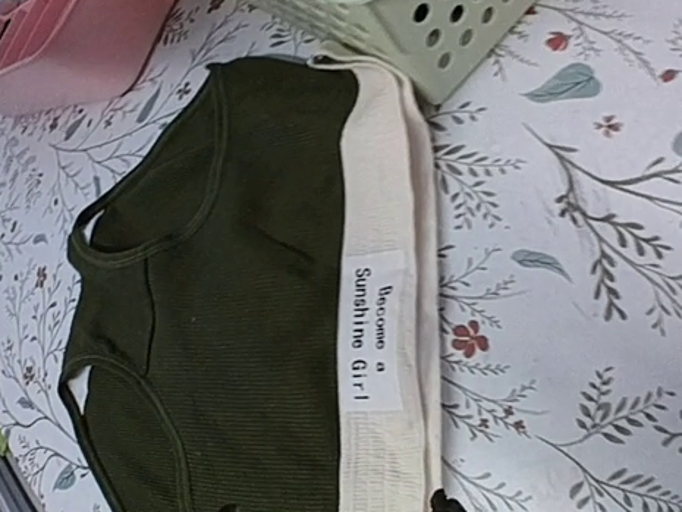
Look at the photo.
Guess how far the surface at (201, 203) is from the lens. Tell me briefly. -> Somewhere near 26.9 centimeters.
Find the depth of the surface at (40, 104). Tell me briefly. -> Somewhere near 40.6 centimeters.
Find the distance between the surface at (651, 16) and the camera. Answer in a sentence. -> The camera is 17.7 centimeters from the surface at (651, 16).
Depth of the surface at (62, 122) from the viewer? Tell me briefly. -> Approximately 40.5 centimeters.
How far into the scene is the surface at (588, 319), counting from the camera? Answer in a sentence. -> The camera is 16.2 centimeters from the surface at (588, 319).
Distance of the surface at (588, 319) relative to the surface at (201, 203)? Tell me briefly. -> About 20.3 centimeters apart.
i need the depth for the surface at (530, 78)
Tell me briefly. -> Roughly 19.9 centimeters.
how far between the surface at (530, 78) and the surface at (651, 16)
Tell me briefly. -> Just about 6.8 centimeters.
